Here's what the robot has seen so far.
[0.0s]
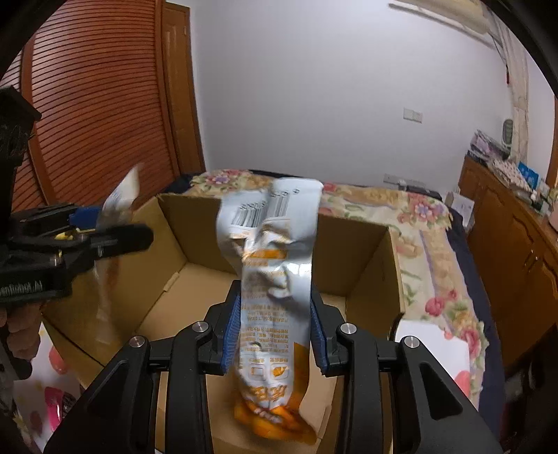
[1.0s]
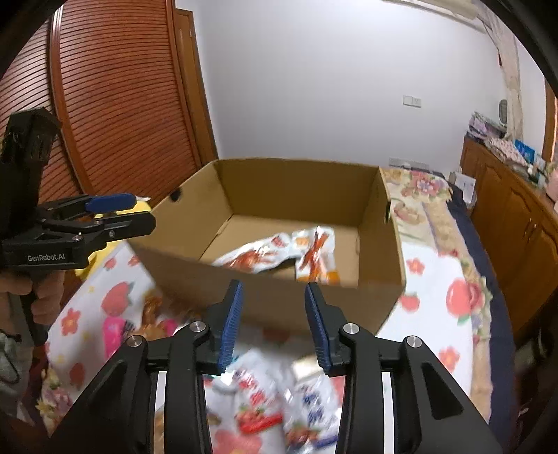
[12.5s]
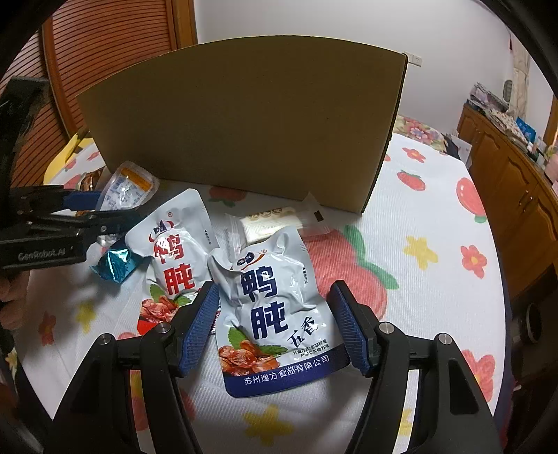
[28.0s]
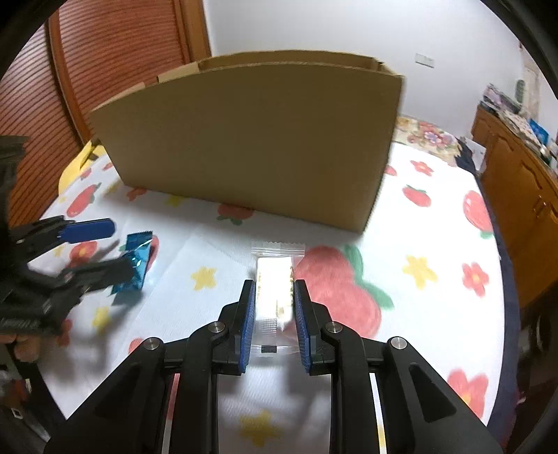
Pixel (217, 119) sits 5in from the camera.
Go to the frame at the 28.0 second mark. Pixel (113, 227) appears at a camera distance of 6in.
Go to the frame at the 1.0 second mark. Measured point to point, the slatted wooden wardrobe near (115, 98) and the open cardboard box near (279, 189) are 33in apart.
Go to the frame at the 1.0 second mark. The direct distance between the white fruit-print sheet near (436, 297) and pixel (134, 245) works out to 16in.
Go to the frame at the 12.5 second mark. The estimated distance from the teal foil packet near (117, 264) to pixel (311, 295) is 5in.
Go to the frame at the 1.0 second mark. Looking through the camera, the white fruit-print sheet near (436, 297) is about 9in away.
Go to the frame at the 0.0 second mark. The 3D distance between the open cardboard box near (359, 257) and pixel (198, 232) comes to 8in.
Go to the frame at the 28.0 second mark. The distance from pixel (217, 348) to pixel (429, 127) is 52in.
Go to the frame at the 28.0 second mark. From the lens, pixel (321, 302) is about 5in away.
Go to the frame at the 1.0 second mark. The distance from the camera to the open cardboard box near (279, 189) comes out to 15in.
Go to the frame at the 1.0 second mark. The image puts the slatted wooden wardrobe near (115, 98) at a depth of 23in.
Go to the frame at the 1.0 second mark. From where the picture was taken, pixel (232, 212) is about 18in away.
